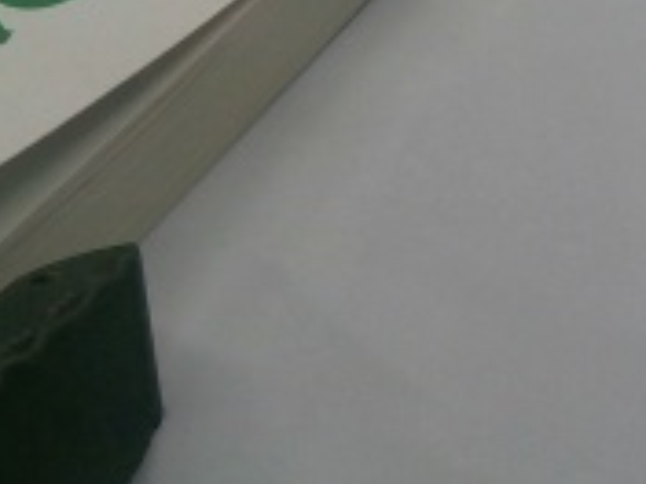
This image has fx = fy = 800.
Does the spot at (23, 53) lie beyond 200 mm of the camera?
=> no
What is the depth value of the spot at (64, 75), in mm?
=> approx. 97 mm
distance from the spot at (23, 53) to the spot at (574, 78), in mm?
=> approx. 72 mm
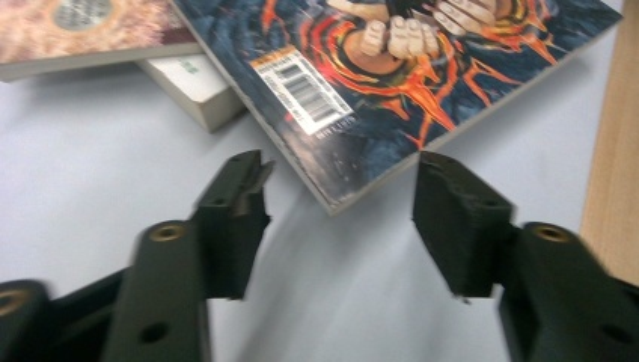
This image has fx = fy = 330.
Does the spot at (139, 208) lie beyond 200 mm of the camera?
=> no
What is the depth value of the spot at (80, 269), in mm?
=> approx. 116 mm
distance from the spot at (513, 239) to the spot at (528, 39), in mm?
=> approx. 118 mm
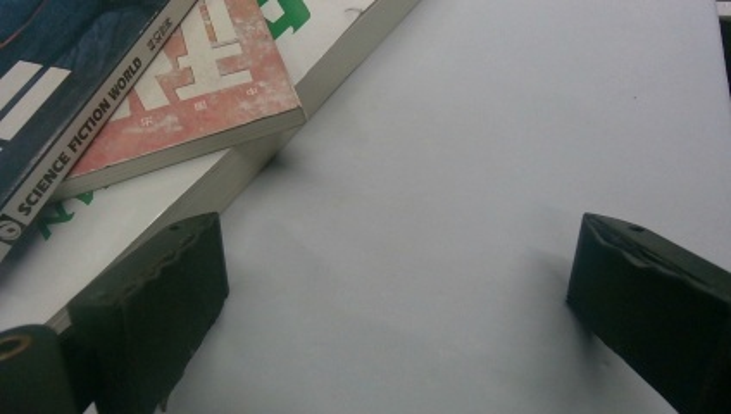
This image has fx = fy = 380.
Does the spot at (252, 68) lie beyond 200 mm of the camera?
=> no
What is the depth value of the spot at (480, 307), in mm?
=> approx. 97 mm
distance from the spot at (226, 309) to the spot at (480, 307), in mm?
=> approx. 65 mm
